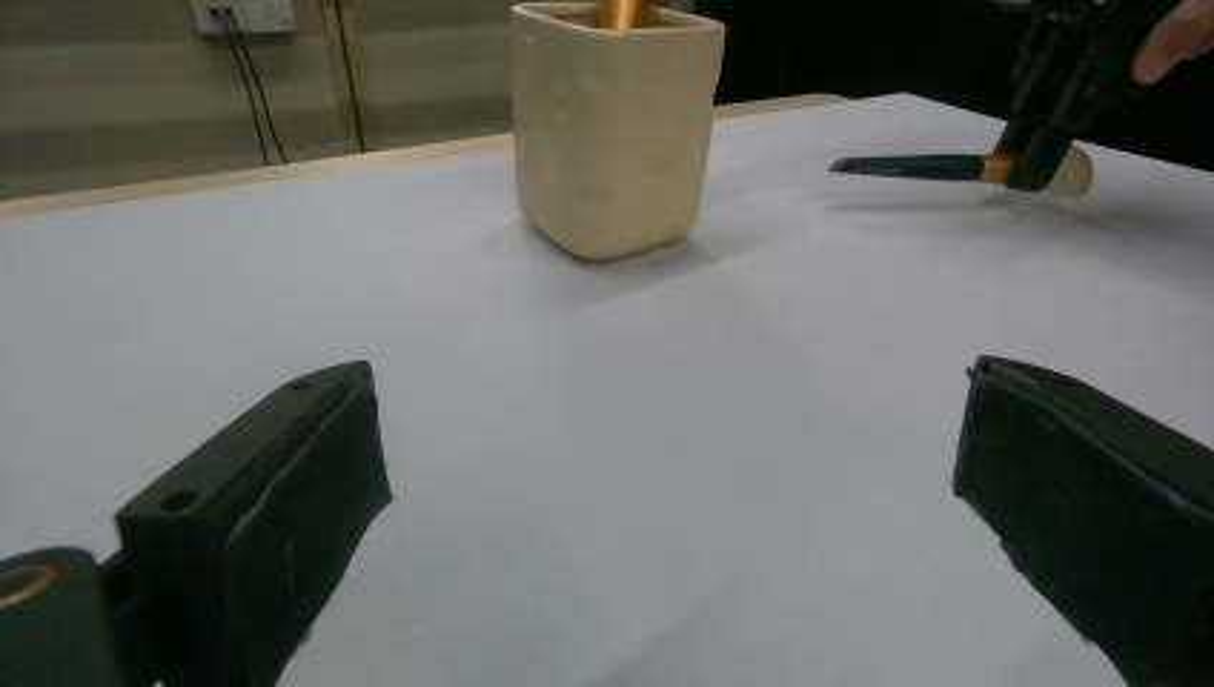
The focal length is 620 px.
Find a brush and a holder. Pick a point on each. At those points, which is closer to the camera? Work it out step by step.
Brush: at (946, 167), depth ≈ 37.6 cm
Holder: at (617, 130), depth ≈ 27.2 cm
Comparison: 27.2 < 37.6
Closer to the camera: holder
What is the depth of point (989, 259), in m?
0.347
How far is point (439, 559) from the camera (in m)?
0.170
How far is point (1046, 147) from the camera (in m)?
0.374
